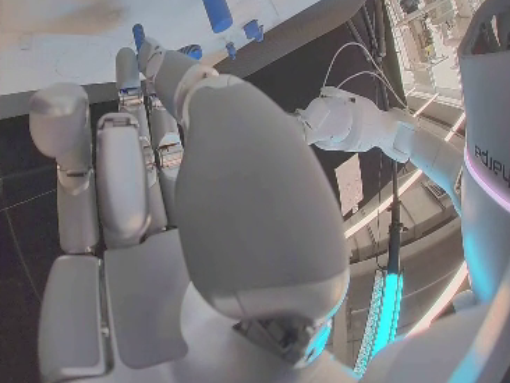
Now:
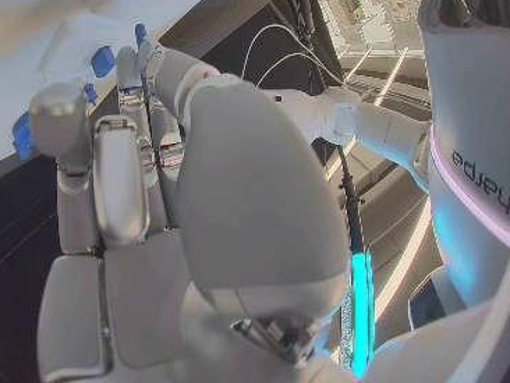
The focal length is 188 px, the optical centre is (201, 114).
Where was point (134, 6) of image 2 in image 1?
out of view
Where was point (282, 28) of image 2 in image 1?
[359, 46]
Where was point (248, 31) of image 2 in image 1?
[326, 43]
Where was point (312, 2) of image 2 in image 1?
[386, 27]
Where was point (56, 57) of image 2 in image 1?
[230, 14]
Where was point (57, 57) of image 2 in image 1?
[230, 14]
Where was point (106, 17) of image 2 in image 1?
[267, 0]
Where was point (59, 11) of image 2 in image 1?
out of view
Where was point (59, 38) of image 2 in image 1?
[241, 2]
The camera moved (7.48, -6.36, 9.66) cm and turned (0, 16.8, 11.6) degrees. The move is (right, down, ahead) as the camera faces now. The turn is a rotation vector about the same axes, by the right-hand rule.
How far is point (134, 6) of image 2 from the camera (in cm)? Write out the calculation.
In image 1: out of view, so can't triangulate
Depth by eye: about 15.3 cm
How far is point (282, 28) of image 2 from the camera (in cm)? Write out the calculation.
In image 1: (359, 46)
Lens distortion: too large to triangulate
Depth by eye: about 64.6 cm
